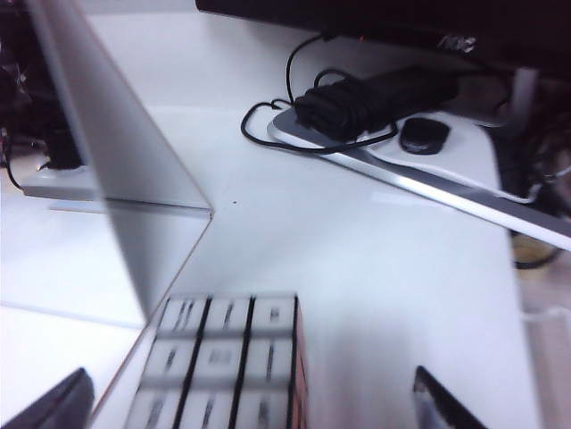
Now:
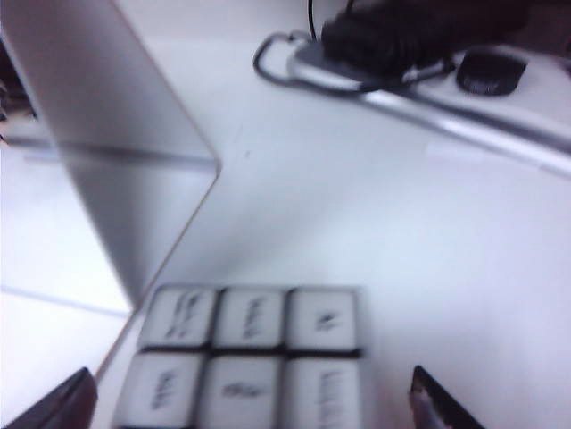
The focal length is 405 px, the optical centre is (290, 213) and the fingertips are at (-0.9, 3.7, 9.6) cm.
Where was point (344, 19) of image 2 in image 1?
[311, 93]
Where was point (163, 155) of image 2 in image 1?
[168, 204]
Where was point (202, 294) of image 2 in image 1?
[198, 301]
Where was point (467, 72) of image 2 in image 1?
[406, 135]
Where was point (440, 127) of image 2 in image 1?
[384, 179]
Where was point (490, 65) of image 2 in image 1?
[423, 130]
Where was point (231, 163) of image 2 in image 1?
[222, 208]
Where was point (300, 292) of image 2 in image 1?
[260, 298]
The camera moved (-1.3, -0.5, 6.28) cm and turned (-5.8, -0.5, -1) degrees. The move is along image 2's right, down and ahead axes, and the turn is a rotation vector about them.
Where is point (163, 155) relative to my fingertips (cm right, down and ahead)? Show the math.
Same point in image 1: (168, 204)
Lens distortion: small
Without the rotation = (168, 204) rotated by (5.8, 0.5, 1) degrees = (171, 161)
Disparity in x = 171 − 163 = 8 px, too small to triangulate
Depth ≈ 24.1 cm
Right of the camera = (x − centre x) × depth ÷ focal length = (163 − 290) × 24.1 ÷ 405 = -7.6 cm
Down from the camera = (y − centre y) × depth ÷ focal length = (155 − 213) × 24.1 ÷ 405 = -3.5 cm
Offset = (right, down, depth) − fingertips = (-7.6, -3.5, 24.1) − (-0.9, 3.7, 9.6) = (-6.7, -7.2, 14.5) cm
Between the fingers? no
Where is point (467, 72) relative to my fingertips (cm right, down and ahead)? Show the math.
Same point in image 1: (406, 135)
Lens distortion: small
Without the rotation = (406, 135) rotated by (5.8, 0.5, 1) degrees = (415, 93)
Disparity in x = 415 − 467 = -52 px
Pixels from centre = 415 − 290 = 125 px
Depth = (focal length × move right − pixels from centre × move ahead) ÷ disparity = (405 × (-1.3) − 125 × 6.28) ÷ (-52) = (-526.5 − 785) ÷ (-52) = -1311.5 ÷ (-52) = 25.2 cm
Right of the camera = (x − centre x) × depth ÷ focal length = (467 − 290) × 25.2 ÷ 405 = 11.0 cm
Down from the camera = (y − centre y) × depth ÷ focal length = (72 − 213) × 25.2 ÷ 405 = -8.8 cm
Offset = (right, down, depth) − fingertips = (11.0, -8.8, 25.2) − (-0.9, 3.7, 9.6) = (11.9, -12.5, 15.6) cm
Between the fingers? no
